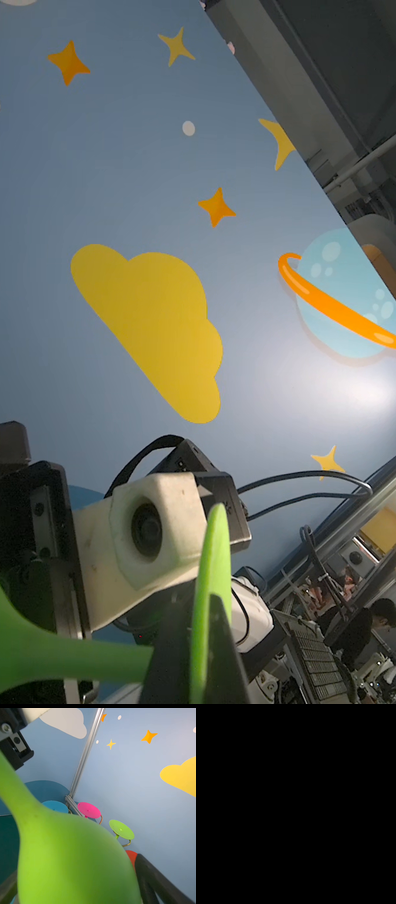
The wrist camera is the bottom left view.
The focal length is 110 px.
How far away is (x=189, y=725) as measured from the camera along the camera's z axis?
1.394 feet

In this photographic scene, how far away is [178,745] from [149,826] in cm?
32.5

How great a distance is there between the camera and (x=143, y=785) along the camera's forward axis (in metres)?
0.542

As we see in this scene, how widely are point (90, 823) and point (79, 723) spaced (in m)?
0.737

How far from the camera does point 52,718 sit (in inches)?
20.41

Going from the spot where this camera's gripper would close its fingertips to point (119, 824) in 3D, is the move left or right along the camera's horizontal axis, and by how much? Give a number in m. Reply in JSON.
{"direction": "right", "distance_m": 0.076}

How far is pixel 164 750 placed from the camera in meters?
0.478

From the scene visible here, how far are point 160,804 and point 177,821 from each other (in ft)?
0.269

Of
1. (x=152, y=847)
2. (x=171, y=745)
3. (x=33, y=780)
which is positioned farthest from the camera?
(x=33, y=780)

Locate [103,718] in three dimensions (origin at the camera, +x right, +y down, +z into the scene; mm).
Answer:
(30, -500, 653)

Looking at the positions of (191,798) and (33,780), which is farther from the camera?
(33,780)

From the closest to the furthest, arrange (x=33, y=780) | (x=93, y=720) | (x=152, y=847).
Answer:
(x=152, y=847)
(x=33, y=780)
(x=93, y=720)

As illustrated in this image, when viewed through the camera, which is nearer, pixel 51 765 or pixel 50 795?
pixel 51 765

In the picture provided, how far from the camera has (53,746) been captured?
595 mm

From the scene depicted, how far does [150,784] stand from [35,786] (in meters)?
0.644

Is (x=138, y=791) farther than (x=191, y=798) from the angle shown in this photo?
Yes

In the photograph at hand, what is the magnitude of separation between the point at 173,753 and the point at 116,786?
0.895 ft

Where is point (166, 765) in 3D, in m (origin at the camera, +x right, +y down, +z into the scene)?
(0.274, -0.154, 0.478)

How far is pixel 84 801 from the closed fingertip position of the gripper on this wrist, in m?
0.725

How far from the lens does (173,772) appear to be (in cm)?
46.8

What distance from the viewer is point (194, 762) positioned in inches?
16.81

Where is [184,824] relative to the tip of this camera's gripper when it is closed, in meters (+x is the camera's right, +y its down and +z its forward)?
(0.331, 0.020, 0.368)

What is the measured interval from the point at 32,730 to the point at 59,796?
0.436 meters

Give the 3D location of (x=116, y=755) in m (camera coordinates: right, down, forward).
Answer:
(0.100, -0.264, 0.616)

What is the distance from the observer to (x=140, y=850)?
1.896 feet

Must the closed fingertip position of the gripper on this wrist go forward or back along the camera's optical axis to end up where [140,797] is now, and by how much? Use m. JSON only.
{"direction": "forward", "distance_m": 0.459}

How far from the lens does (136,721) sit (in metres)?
0.535
